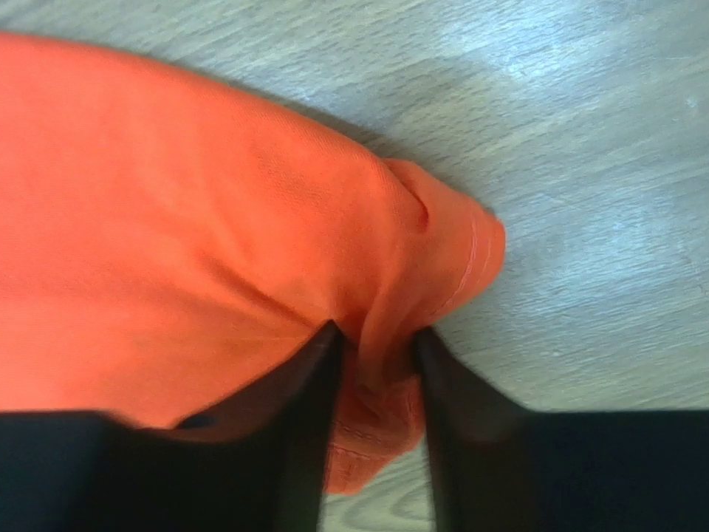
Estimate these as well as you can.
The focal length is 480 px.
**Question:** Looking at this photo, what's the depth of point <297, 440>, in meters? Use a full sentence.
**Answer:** The distance between the camera and point <297, 440> comes out to 0.08 m.

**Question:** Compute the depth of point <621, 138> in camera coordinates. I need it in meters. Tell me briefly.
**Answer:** In camera coordinates, point <621, 138> has a depth of 0.13 m.

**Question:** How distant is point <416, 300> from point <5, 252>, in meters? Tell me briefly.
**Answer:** Point <5, 252> and point <416, 300> are 0.13 m apart.

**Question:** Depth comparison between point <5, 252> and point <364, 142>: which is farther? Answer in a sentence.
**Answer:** In terms of distance to the camera, between point <5, 252> and point <364, 142> the larger belongs to point <5, 252>.

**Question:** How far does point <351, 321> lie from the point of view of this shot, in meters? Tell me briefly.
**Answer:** Along the camera's viewing axis, point <351, 321> is 0.14 m out.

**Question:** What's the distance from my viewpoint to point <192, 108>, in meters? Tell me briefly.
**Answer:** Point <192, 108> appears at a camera distance of 0.14 m.

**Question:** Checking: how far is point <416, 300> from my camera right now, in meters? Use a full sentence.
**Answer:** The distance between the camera and point <416, 300> comes out to 0.14 m.

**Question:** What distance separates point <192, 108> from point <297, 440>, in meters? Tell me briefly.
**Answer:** As the crow flies, point <192, 108> to point <297, 440> is 0.10 m.

